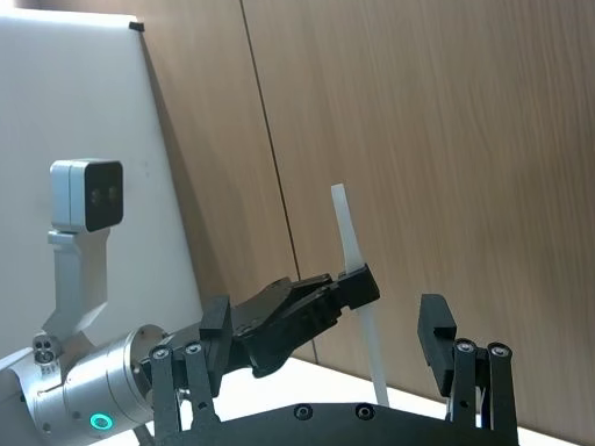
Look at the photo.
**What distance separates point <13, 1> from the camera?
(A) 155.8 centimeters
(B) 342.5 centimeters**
A

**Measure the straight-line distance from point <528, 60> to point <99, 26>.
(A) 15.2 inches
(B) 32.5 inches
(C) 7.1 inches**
B

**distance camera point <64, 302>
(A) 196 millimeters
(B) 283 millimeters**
B

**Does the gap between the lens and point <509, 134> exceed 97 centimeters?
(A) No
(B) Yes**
A

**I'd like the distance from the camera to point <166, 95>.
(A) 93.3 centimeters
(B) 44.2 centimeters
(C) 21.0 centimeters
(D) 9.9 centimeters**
A

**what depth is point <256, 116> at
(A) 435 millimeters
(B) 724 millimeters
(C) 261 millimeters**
B

